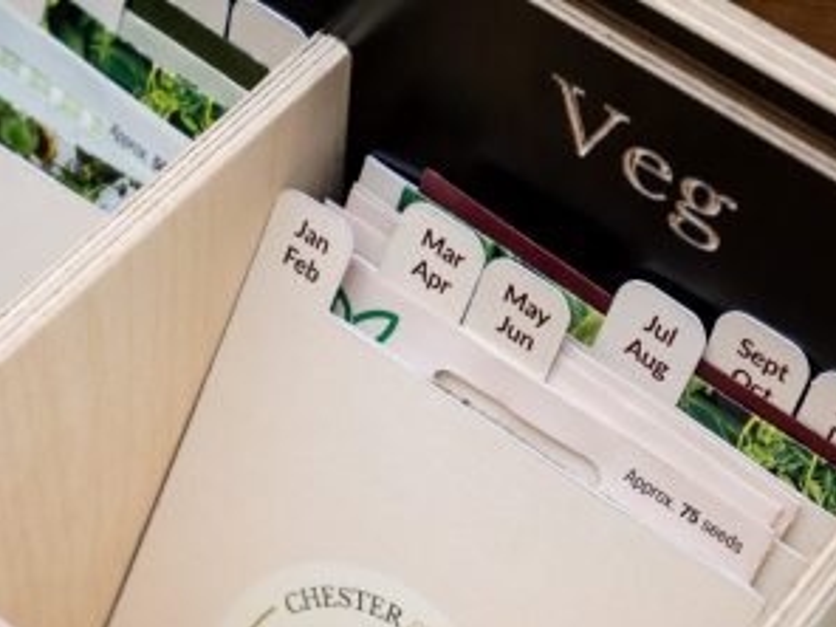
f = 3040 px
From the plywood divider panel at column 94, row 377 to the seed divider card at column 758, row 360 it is 0.138 meters.
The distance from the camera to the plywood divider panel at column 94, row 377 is 0.636 meters.
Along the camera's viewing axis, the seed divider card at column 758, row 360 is 0.617 meters out.
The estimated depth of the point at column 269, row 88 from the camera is 0.641 meters.
